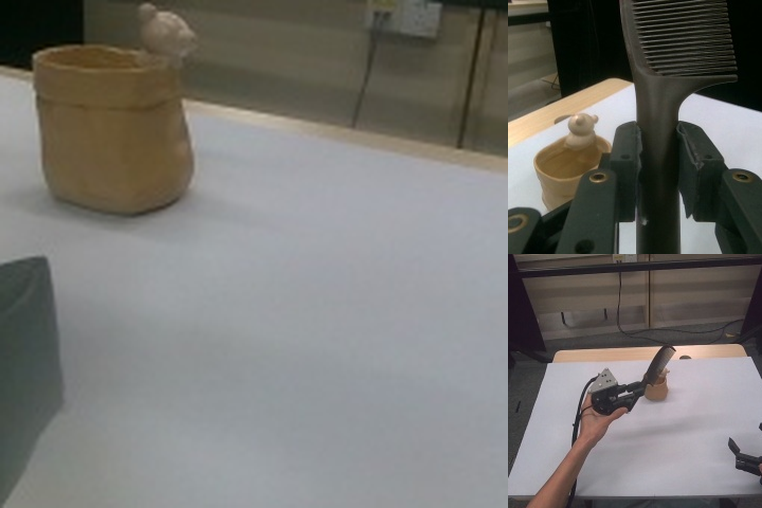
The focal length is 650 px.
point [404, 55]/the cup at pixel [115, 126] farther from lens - point [404, 55]
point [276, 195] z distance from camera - 38.6 cm
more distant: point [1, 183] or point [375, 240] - point [1, 183]
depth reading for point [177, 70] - 35.0 cm
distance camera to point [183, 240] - 33.4 cm
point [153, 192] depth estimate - 35.4 cm
